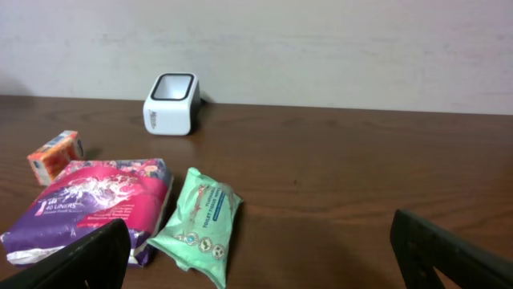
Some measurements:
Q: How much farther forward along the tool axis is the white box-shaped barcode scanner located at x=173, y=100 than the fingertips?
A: 15.0 in
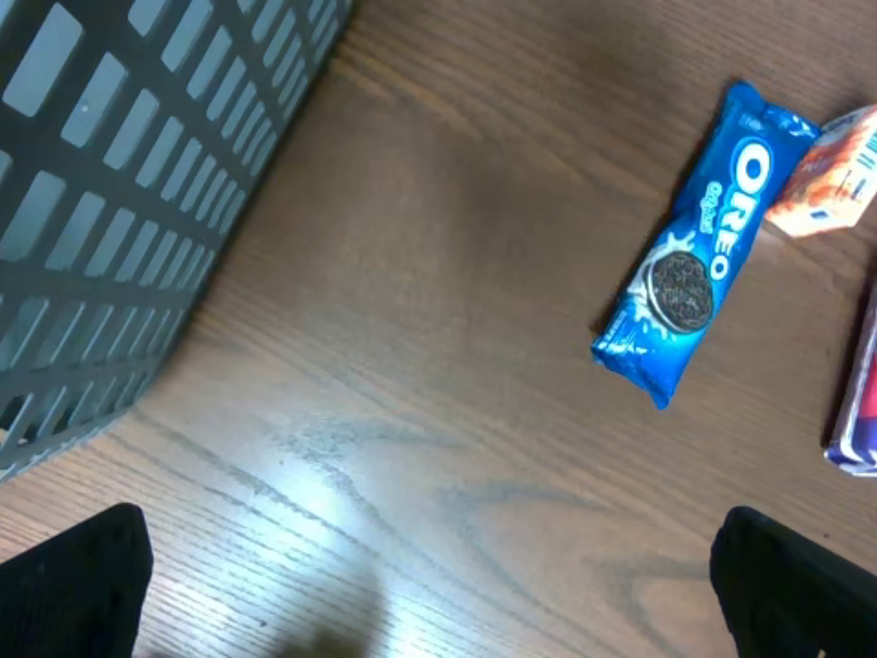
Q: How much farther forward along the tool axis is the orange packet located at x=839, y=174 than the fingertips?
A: 10.1 in
